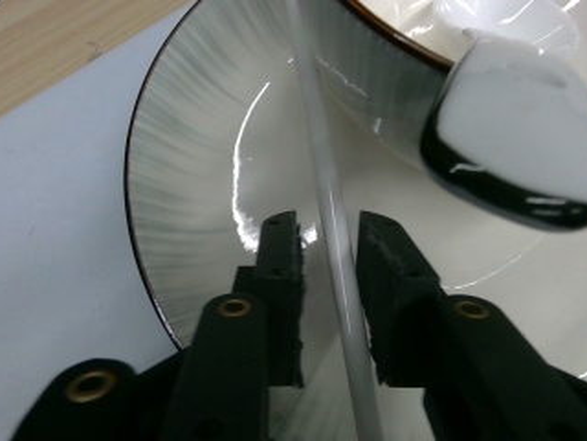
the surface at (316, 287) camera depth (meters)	0.11
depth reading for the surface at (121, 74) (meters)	0.16
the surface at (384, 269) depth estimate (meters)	0.08
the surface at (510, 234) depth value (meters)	0.12
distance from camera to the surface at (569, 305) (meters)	0.11
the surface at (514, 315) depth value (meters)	0.11
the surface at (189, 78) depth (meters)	0.13
